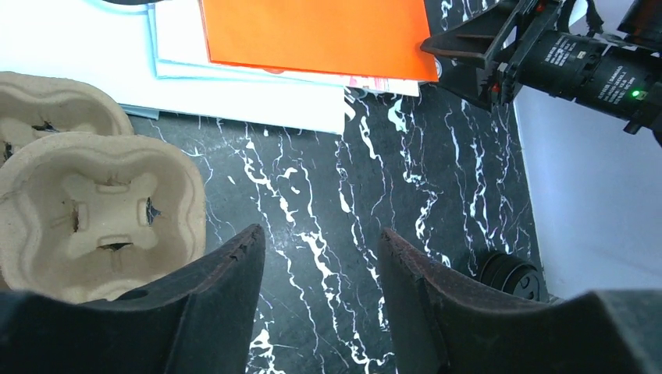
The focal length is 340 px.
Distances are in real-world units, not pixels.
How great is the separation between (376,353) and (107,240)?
0.35 meters

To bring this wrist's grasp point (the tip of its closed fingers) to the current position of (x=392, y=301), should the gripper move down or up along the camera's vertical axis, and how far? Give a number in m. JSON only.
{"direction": "down", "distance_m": 0.020}

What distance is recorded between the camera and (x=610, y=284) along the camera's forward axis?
0.56 m

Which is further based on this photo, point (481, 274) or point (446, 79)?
point (481, 274)

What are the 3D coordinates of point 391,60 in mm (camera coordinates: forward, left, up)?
(360, -71, 139)

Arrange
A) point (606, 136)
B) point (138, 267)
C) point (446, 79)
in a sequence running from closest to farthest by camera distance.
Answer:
point (138, 267)
point (446, 79)
point (606, 136)

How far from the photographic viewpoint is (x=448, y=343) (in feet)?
0.21

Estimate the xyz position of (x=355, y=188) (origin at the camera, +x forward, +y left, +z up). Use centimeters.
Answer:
(40.3, -3.7, 0.3)

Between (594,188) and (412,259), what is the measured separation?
22.69 inches

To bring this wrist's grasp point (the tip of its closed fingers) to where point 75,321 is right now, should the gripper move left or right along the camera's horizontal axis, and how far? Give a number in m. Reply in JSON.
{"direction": "left", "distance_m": 0.028}

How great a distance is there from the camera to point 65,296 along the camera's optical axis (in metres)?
0.19

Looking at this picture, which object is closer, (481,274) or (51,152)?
(51,152)

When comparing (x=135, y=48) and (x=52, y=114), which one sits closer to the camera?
(x=52, y=114)

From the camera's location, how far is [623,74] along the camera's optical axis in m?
0.28

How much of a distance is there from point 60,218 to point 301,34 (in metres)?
0.23

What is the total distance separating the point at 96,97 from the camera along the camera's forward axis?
22.8 centimetres

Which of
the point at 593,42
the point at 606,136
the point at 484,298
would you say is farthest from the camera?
the point at 606,136

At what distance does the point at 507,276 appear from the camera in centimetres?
47.8

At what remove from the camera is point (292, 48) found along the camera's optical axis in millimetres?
297

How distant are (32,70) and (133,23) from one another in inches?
2.93

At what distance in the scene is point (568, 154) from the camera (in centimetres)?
53.2

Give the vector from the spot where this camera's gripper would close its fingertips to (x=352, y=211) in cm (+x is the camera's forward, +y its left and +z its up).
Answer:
(25.3, -3.5, -0.8)

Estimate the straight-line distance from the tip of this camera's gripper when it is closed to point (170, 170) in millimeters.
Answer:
129

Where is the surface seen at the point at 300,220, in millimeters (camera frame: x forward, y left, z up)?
(371, 26, -33)

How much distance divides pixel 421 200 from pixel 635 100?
23.6 cm

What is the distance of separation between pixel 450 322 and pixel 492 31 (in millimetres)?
359

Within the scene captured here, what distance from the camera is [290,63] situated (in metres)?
0.29
